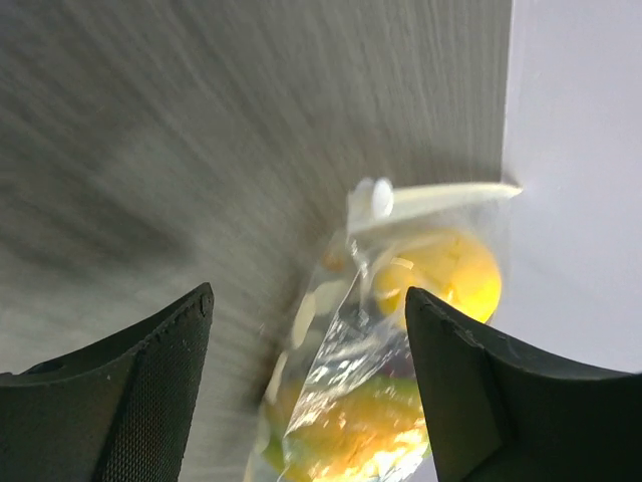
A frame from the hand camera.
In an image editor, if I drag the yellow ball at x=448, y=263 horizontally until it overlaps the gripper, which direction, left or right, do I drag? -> left
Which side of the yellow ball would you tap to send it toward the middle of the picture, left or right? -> right
